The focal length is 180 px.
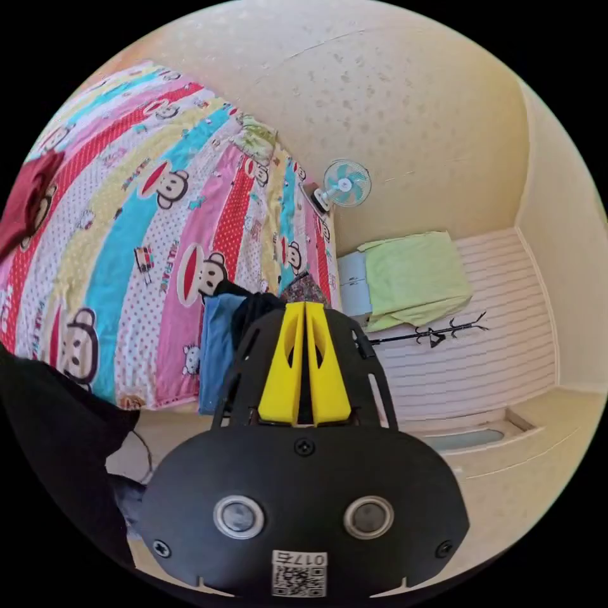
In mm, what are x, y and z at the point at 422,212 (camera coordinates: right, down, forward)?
(1486, -1211, 1688)

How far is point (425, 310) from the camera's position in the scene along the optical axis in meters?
1.965

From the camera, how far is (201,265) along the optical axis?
0.562 m

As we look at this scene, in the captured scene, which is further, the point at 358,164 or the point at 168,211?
the point at 358,164

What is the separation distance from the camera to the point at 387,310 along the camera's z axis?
2206 millimetres

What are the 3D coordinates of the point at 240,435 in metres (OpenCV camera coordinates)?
(-0.020, 0.040, 0.047)

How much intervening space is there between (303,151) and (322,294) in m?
1.382

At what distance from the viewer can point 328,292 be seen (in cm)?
131.1

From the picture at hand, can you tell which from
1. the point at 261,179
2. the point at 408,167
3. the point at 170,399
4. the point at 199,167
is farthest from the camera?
the point at 408,167

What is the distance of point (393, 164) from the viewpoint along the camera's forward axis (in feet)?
4.169

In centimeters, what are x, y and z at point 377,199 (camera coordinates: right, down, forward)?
(88.1, -130.4, 172.4)

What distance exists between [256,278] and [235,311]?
286 mm

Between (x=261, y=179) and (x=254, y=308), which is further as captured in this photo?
(x=261, y=179)

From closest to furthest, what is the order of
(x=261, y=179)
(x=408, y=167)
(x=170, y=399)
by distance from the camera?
(x=170, y=399) < (x=261, y=179) < (x=408, y=167)

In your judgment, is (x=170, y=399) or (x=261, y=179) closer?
(x=170, y=399)

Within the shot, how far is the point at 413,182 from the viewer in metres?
1.374

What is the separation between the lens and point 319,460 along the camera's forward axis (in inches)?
1.63

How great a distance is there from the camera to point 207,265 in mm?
583

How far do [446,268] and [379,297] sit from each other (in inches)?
39.32

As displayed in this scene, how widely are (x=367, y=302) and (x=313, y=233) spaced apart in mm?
1411

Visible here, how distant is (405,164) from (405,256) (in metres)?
1.191

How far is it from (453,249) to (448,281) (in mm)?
449

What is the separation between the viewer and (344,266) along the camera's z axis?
2656 millimetres
